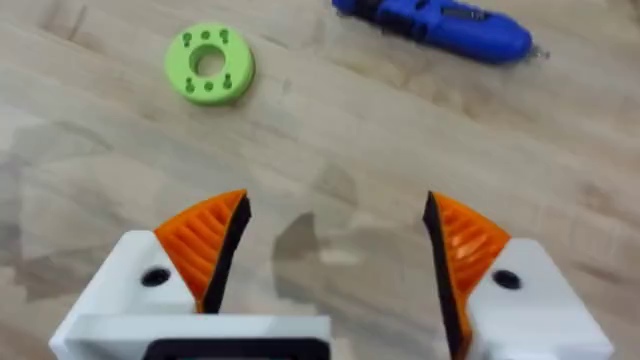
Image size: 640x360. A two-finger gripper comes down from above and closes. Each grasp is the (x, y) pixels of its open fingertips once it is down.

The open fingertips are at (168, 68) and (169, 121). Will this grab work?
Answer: No

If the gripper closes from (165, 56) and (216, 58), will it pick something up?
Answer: No

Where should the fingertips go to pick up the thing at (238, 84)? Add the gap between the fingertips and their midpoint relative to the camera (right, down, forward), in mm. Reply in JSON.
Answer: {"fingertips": [[182, 112], [220, 67]], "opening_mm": 64, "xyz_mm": [-132, -91, 391]}

